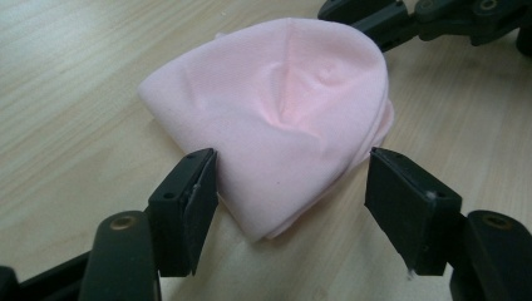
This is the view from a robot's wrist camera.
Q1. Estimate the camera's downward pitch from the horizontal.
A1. approx. 63 deg

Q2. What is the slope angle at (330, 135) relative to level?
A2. approx. 13 deg

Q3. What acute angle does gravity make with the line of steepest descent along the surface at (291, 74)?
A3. approx. 55 deg

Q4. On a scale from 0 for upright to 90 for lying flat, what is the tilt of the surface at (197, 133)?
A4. approx. 51 deg

